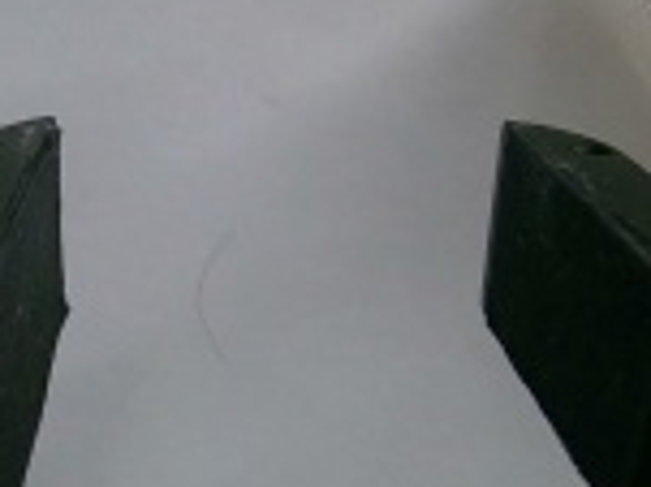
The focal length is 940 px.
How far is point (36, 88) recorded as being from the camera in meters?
0.184

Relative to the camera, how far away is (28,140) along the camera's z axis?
0.099 meters

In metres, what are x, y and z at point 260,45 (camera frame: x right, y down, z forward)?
(-0.016, -0.047, 0.220)

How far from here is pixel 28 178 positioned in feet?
0.294

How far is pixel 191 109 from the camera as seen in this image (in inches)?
7.97

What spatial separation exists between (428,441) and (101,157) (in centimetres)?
9.1

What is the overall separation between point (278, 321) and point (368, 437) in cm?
3.0

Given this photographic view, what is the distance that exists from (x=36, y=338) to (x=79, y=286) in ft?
0.283

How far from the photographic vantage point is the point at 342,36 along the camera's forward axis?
0.236m

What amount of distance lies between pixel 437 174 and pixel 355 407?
0.216 ft

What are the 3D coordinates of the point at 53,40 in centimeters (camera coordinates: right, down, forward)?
(-5.8, -4.3, 19.0)

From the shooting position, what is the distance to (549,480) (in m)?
0.218

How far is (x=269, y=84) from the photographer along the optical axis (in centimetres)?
21.7

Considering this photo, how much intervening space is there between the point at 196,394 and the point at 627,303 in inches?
4.41

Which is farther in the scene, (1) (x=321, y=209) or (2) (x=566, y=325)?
(1) (x=321, y=209)

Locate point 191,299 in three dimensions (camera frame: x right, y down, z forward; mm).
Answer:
(-27, 11, 187)

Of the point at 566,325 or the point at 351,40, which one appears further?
the point at 351,40

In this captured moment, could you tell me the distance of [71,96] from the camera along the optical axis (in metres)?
0.188

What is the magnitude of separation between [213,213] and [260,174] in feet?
0.053

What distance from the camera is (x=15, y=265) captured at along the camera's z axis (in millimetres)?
82
